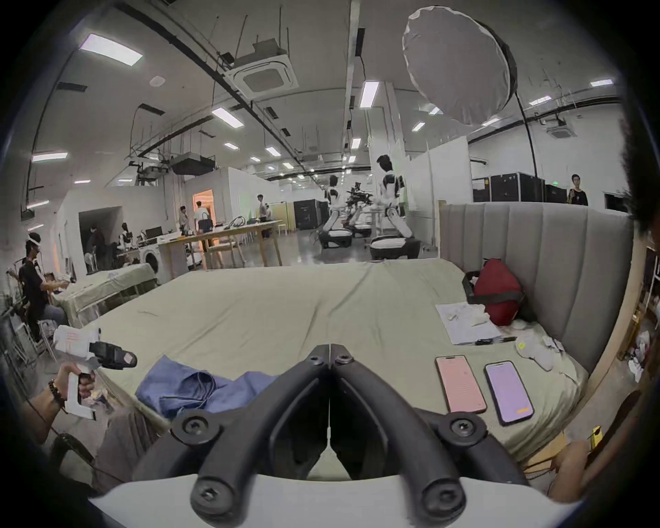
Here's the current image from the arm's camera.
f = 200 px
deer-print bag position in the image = Deer-print bag not found
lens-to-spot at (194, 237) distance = 204.1 cm
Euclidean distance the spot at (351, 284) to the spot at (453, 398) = 65.6 cm
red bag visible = True
